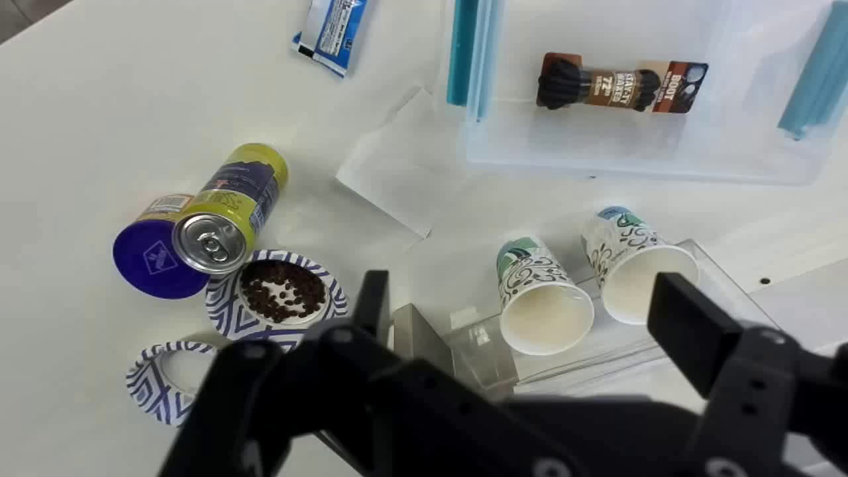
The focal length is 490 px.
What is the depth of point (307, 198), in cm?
50.3
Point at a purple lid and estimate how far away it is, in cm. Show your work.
Position in the image: (151, 267)
Edge pixels: (131, 224), (180, 297)
Size in pixels = √((180 - 131)² + (297 - 224)²) = 88 px
Real size ≈ 8.3 cm
Distance from the camera = focal length · real size / size in pixels = 490 · 8.3 / 88 = 46.2 cm
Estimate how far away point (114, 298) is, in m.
0.556
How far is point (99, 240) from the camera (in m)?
0.517
